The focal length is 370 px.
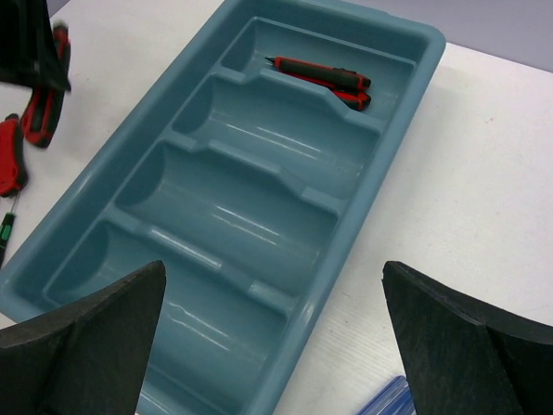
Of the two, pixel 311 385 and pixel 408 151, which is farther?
pixel 408 151

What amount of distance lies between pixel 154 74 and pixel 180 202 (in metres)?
0.247

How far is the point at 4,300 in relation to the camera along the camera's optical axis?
1.112 feet

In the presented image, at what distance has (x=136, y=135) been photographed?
42.8 centimetres

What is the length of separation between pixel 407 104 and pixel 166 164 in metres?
0.301

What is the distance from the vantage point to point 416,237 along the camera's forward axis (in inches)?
16.67

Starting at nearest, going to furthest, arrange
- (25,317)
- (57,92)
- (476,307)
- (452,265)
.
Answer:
(476,307) → (25,317) → (452,265) → (57,92)

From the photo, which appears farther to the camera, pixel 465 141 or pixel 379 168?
pixel 465 141

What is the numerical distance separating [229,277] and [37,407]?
0.942 feet

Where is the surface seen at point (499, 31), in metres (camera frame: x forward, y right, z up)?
(0.512, 0.314, 0.248)

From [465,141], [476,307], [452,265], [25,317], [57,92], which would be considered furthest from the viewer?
[465,141]

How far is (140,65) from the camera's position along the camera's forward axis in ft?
1.945

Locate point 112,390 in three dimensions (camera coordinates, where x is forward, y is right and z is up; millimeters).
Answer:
(101, -46, -51)

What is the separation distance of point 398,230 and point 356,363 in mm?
158

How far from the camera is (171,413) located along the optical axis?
287mm

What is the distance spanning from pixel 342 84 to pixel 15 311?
0.446 metres

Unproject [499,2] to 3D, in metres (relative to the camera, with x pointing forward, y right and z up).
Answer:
(0.484, 0.297, 0.273)

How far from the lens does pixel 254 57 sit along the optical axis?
55.7 centimetres

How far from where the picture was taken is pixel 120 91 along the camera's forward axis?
1.875 ft

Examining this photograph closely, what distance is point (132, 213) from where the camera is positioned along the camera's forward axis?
1.448 ft

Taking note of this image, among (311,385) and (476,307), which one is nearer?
(476,307)

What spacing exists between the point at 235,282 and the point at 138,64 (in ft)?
1.406

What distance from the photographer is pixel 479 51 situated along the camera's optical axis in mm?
548
